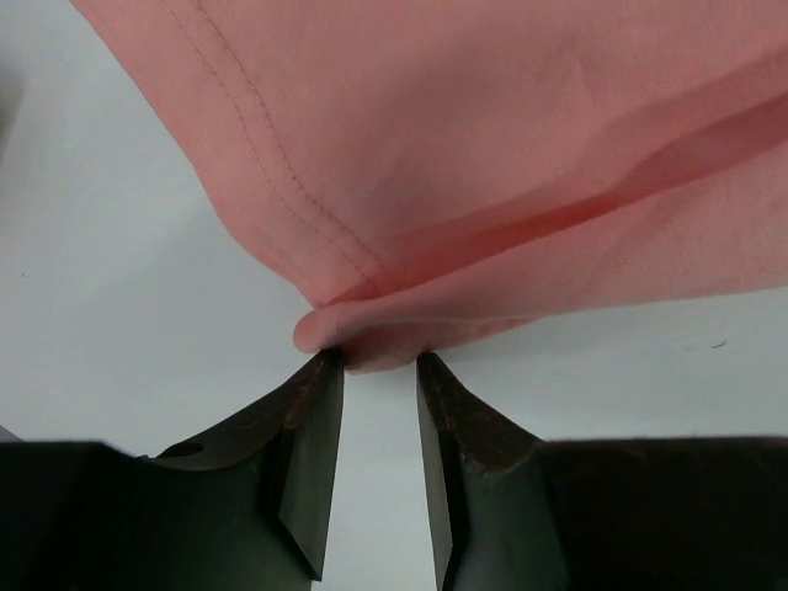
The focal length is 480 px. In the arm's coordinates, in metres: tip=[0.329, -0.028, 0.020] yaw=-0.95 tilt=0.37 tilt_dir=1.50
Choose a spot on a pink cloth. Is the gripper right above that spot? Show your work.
Pink cloth: pixel (461, 171)
Where the gripper would land: (378, 354)
Offset right in the picture: about 0.021 m
Offset up in the picture: about 0.060 m
Picture right, in the arm's axes = (cos(yaw), sin(yaw)) = (cos(-0.95), sin(-0.95)) = (0.582, -0.813)
Picture up, in the arm's axes = (-sin(yaw), cos(yaw)) = (0.813, 0.582)
Move = offset right * picture right + offset up * picture up = 0.021 * (0.582, -0.813) + 0.060 * (0.813, 0.582) = (0.061, 0.018) m
Goal = tip + move = (0.329, -0.028) + (0.061, 0.018) = (0.390, -0.010) m
Length of the move = sqrt(0.061^2 + 0.018^2) = 0.064 m
Lined up (within 0.02 m)? 0.064 >= 0.02, so no
